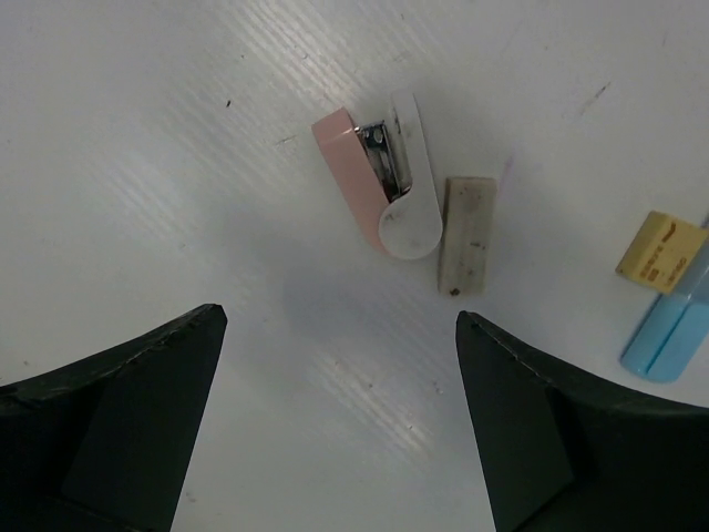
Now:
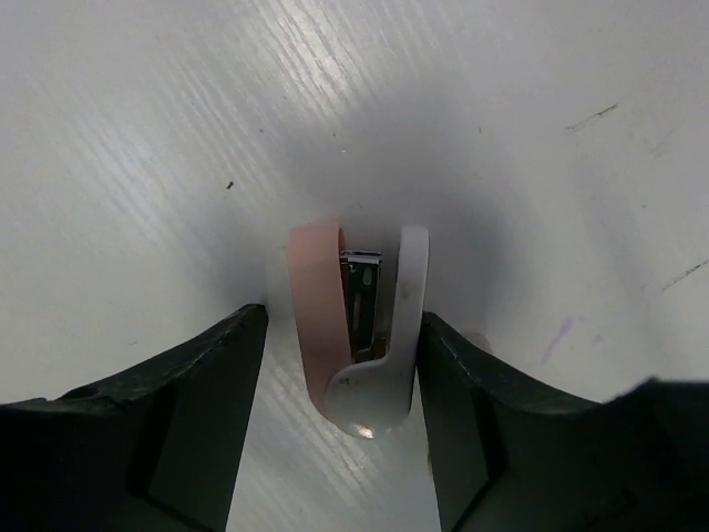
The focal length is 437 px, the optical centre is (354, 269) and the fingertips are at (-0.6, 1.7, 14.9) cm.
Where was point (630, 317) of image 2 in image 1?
[559, 142]
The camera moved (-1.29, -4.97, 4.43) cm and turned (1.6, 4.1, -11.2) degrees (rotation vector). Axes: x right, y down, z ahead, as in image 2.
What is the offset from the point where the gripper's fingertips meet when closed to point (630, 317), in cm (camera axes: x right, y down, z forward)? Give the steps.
In image 1: (559, 142)
Lens distortion: small
Corrected for the turn = (559, 142) rotated by (-1.6, -4.1, 11.2) degrees = (540, 196)
Shift in y = 196 - 317 = -121 px
Pixels from centre = 196 - 269 = -73 px
Depth = (focal length * move down - pixels from centre * move ahead) / shift = (437 * (-4.97) - (-73) * 4.43) / (-121) = (-2171.89 - (-323.39)) / (-121) = -1848.5 / (-121) = 15.3 cm
Right of the camera = (x - centre x) * depth / focal length = (630 - 354) * 15.3 / 437 = 9.7 cm
Down from the camera = (y - centre y) * depth / focal length = (317 - 269) * 15.3 / 437 = 1.7 cm
From the fingertips = (right, down, depth) - fingertips = (9.7, 1.7, 15.3) - (-0.6, 1.7, 14.9) = (10.3, 0.0, 0.4) cm
Would the fingertips close on that exact spot? no
